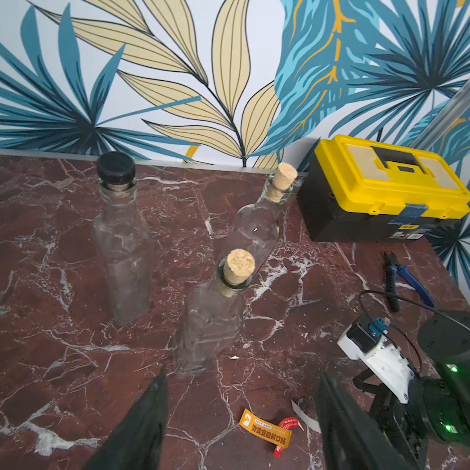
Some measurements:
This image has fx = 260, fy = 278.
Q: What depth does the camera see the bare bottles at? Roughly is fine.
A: Roughly 0.26 m.
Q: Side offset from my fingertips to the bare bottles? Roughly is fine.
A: Left: 0.12 m.
